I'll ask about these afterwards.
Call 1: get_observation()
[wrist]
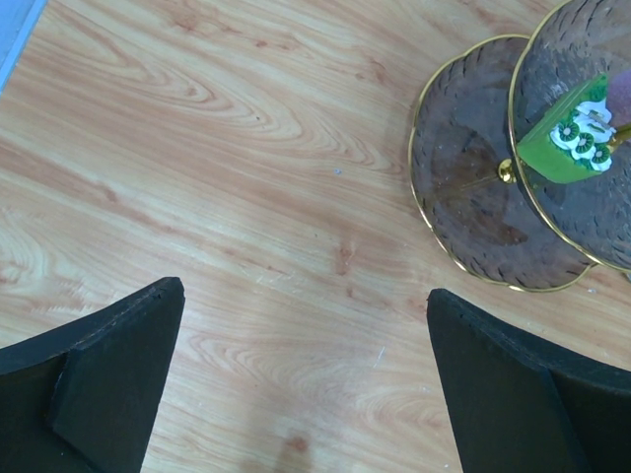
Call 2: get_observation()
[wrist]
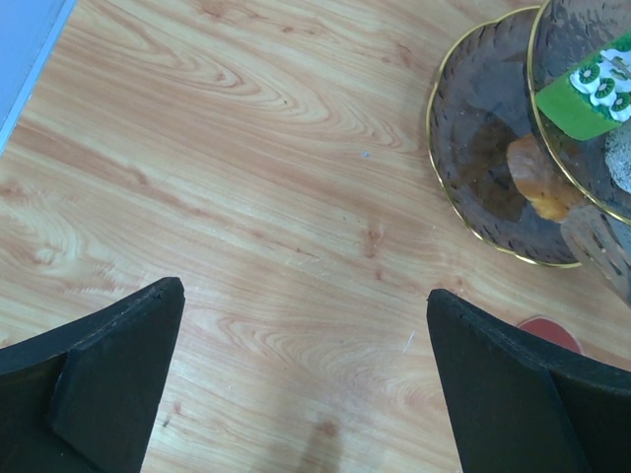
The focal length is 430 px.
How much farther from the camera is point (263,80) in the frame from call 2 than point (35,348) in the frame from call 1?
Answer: 30.4cm.
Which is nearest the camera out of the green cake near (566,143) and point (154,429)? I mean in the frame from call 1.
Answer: The green cake near (566,143).
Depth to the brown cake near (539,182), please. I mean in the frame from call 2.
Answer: 31.7cm.
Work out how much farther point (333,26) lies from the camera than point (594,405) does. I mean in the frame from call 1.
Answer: 34.1cm.
